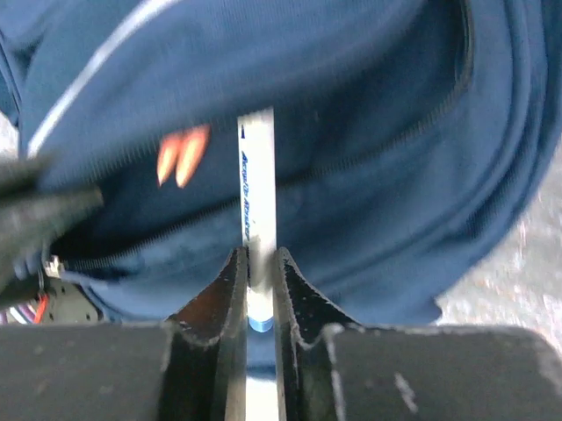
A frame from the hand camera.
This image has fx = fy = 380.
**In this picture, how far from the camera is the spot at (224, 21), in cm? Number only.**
9.9

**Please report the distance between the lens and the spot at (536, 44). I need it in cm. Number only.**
13.6

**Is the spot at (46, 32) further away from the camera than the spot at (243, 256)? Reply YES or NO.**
YES

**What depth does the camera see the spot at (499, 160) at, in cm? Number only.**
13.0

